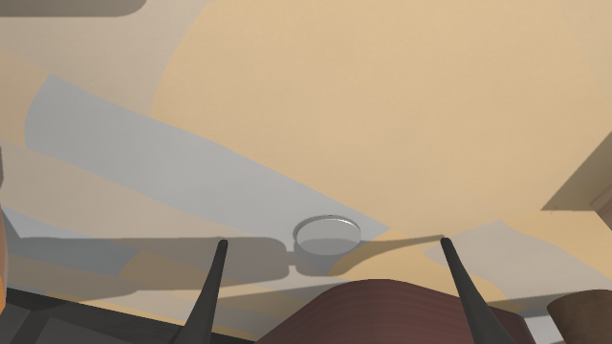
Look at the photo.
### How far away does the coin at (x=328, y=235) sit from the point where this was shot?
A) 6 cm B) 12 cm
B)

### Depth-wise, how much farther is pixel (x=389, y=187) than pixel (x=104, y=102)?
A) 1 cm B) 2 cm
B)

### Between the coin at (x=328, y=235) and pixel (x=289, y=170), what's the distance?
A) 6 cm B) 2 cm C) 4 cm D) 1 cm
C)

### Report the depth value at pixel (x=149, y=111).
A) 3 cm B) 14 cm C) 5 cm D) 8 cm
D)

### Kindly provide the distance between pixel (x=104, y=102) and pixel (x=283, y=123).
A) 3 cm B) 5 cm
B)

